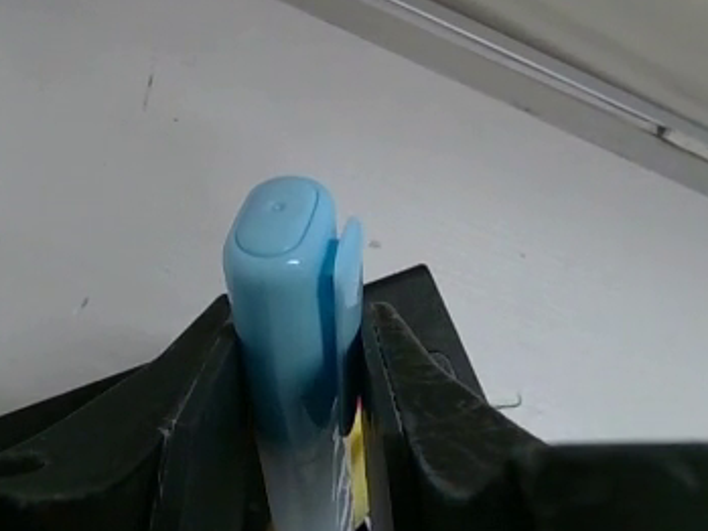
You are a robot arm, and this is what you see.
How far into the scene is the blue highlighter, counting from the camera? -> 11.3 cm
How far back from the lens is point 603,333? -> 35.8 cm
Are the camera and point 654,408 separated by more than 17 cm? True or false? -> true
